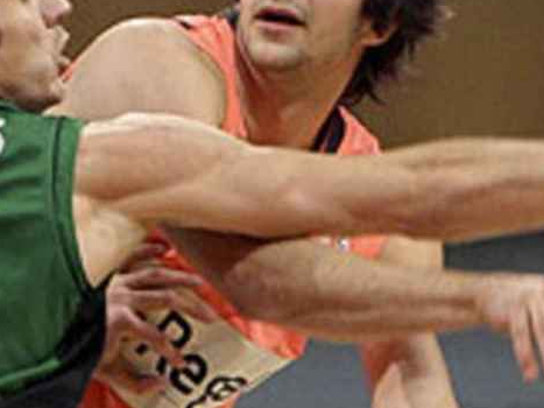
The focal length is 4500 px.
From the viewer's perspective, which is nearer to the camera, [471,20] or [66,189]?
[66,189]

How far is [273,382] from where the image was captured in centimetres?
1835

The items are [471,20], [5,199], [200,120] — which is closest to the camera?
[5,199]

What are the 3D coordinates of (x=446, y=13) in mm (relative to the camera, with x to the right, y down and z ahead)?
(379, -413, 9770)

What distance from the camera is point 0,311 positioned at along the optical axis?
21.5ft

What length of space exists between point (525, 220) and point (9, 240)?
31.6 inches

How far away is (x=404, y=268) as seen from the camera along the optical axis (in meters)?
7.37

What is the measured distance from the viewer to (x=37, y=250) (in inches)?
260

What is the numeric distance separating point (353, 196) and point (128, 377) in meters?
1.76

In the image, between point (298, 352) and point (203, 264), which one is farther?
point (298, 352)

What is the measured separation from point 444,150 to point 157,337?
4.77 ft

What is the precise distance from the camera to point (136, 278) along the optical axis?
826 centimetres

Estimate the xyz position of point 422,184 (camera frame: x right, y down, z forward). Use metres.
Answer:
(0.23, -0.03, 6.85)

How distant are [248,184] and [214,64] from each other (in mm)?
1812

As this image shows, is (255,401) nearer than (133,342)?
No

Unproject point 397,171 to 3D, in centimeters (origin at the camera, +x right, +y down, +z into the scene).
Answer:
(19, -5, 687)

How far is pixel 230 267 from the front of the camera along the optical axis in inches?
289

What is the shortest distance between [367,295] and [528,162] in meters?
0.61

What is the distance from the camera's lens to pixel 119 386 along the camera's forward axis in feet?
28.0

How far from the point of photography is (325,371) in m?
18.6

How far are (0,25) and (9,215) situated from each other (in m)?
0.55

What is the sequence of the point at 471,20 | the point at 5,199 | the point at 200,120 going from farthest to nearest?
the point at 471,20 > the point at 200,120 > the point at 5,199

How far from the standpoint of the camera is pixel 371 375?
9.24m
